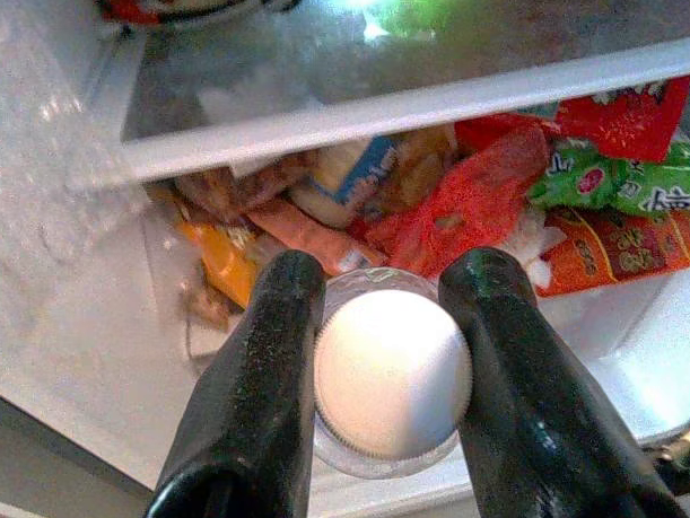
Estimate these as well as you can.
[request] Of the two, the spot at (314, 265) and the spot at (613, 167), which one is farther back?
[reply] Between the spot at (314, 265) and the spot at (613, 167), the one lying at greater depth is the spot at (613, 167).
[request] Report the depth value at the spot at (66, 325).
[reply] The range from the camera to the spot at (66, 325) is 28.1 centimeters.
[request] Need the closer of the white-lidded container @ (391, 376) and the spot at (149, 317) to the camera.
[reply] Looking at the white-lidded container @ (391, 376) and the spot at (149, 317), what sits nearer the lens is the white-lidded container @ (391, 376).
